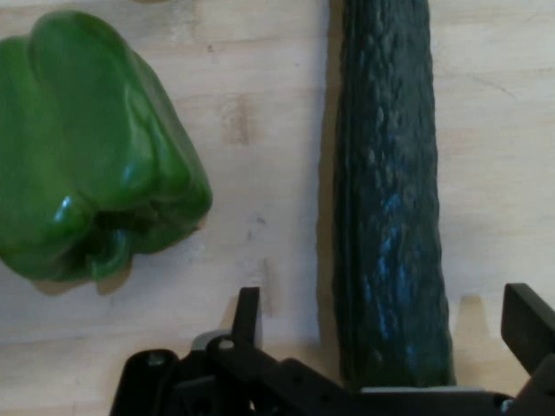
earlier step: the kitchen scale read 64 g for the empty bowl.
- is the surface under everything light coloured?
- yes, it's a pale, wood-look surface.
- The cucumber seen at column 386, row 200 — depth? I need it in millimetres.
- 182 millimetres
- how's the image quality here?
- a bit soft and grainy
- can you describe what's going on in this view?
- a green bell pepper sits on the left of a pale wood-look surface, with a long dark green cucumber to its right. black gripper fingers reach in from the bottom, one on either side of the cucumber's lower end.
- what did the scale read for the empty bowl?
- it read 64 g.
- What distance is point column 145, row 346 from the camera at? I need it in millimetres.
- 206 millimetres
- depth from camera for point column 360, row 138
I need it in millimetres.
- 191 millimetres
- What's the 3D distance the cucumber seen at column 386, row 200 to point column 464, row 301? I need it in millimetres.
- 62 millimetres
